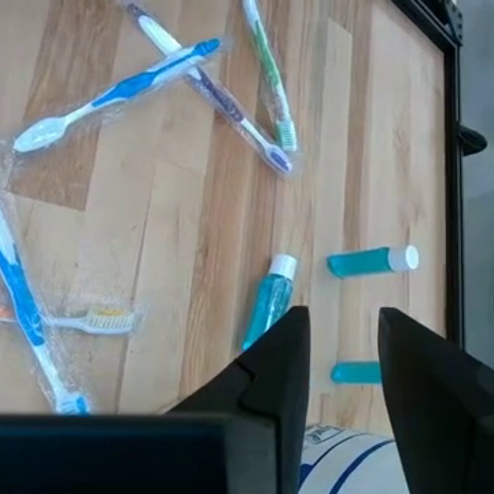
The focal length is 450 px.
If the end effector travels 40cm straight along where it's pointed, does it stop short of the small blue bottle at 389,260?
nope
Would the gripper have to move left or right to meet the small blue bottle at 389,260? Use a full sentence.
With respect to the fingers, the small blue bottle at 389,260 is located on the right.
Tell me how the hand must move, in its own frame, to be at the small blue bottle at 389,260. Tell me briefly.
You'd move 7.0cm right, 9.9cm down and 28.9cm forward.
